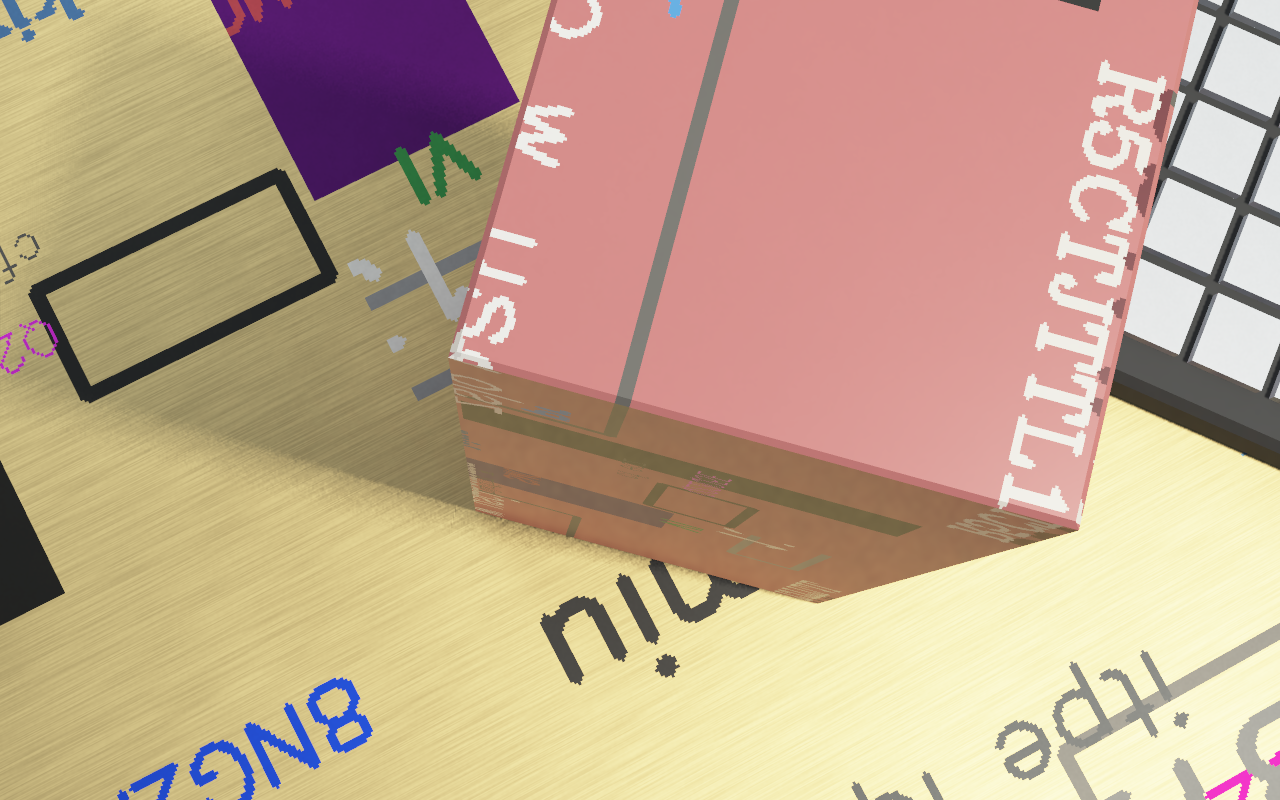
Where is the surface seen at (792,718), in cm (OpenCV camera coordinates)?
(3.2, 6.7, 39.6)

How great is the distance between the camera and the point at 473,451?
295mm

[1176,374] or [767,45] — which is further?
[1176,374]

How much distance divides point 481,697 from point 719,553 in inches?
2.84

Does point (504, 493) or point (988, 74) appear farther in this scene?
point (504, 493)

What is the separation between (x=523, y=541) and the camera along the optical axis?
1.305ft

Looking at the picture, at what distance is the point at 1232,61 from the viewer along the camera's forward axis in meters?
0.407

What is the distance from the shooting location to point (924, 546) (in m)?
0.265

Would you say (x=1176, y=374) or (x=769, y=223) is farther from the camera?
(x=1176, y=374)

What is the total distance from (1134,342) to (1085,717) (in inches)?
3.17

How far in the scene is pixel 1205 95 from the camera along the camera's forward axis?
16.10 inches

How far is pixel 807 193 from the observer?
0.720ft

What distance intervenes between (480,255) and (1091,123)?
0.074 m

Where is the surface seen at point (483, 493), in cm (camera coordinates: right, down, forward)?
(-3.0, 1.8, 35.6)

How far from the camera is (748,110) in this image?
22.1 centimetres

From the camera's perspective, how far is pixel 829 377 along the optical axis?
216mm

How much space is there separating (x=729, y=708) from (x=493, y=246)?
201 mm

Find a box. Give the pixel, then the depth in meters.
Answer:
[814,278], 0.218 meters
